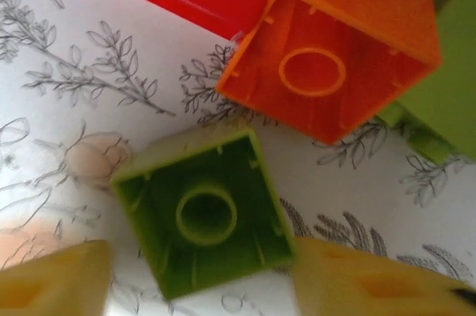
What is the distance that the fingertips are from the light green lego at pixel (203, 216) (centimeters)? around 1.6 centimeters
